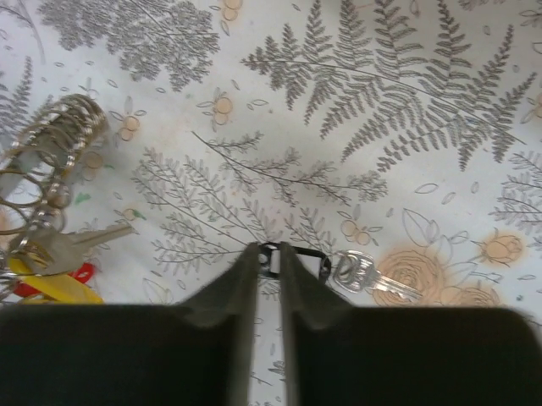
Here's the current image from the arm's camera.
The side offset from the fingertips to the small silver key near (61, 249) works out to 8.4 centimetres to the left.
Seen from the camera, the small silver key near (61, 249) lies at a depth of 13.4 centimetres.
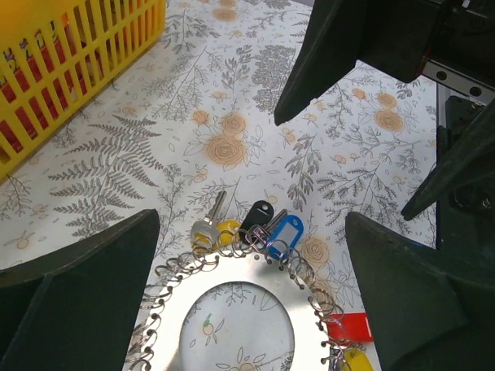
The side offset from the fingertips to the yellow key near (353, 358) works out to 7.8 centimetres to the right.
Seen from the camera, the yellow key near (353, 358) lies at a depth of 24.1 centimetres.
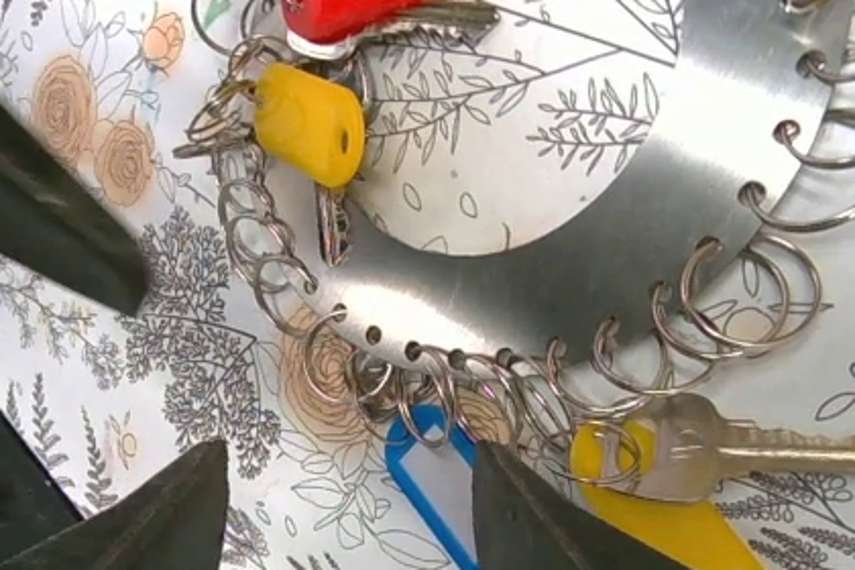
The side offset from the fingertips to the small silver key near (705, 448) works out to 6.5 centimetres to the right.
Seen from the camera, the yellow-tagged key near (306, 115) lies at a depth of 19.2 centimetres.
